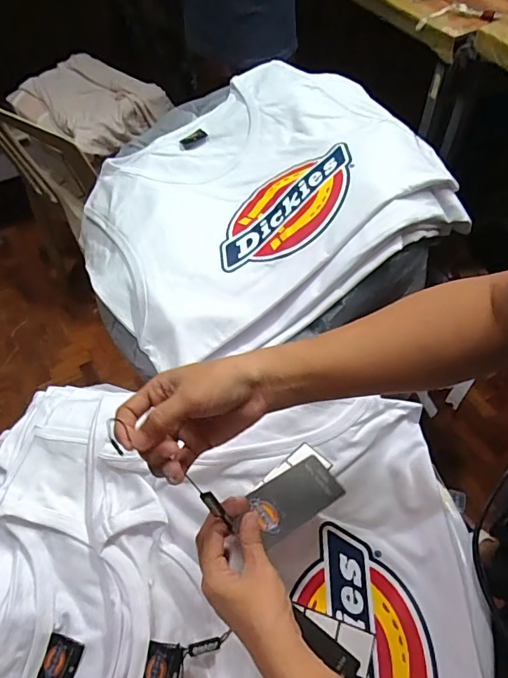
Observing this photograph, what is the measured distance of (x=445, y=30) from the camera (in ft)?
2.622

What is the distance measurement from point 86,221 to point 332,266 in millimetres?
396

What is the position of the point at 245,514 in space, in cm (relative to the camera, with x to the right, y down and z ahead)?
(-0.7, 14.4, 37.8)

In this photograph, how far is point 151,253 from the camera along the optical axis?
602mm

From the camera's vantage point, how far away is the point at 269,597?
1.085ft

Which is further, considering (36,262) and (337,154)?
(36,262)

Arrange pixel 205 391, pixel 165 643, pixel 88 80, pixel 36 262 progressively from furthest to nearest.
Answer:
pixel 36 262 → pixel 88 80 → pixel 165 643 → pixel 205 391

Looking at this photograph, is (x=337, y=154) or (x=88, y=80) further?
(x=88, y=80)

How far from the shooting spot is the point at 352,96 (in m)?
0.697

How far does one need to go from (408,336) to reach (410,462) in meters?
0.197

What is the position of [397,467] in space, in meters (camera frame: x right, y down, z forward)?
(0.151, 0.136, 0.486)

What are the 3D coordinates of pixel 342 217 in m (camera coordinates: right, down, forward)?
(0.108, -0.149, 0.566)

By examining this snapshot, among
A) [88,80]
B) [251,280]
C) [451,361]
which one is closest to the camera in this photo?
[451,361]

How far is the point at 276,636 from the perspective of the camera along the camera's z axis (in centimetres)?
31.8

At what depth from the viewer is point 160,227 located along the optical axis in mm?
631

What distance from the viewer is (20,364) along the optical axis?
142.6 centimetres

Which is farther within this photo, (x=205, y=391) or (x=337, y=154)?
(x=337, y=154)

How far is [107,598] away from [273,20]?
3.645ft

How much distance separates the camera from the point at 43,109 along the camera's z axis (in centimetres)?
119.2

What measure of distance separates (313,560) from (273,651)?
146mm

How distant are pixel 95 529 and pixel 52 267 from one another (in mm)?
1414

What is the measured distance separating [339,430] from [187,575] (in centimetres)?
20.7

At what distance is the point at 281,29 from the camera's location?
40.18 inches
